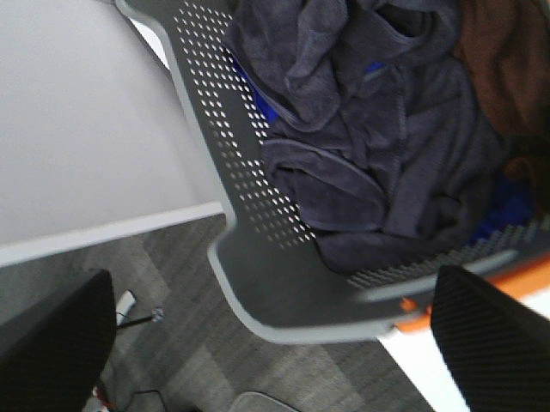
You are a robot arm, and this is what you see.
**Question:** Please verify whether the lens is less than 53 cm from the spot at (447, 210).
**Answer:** Yes.

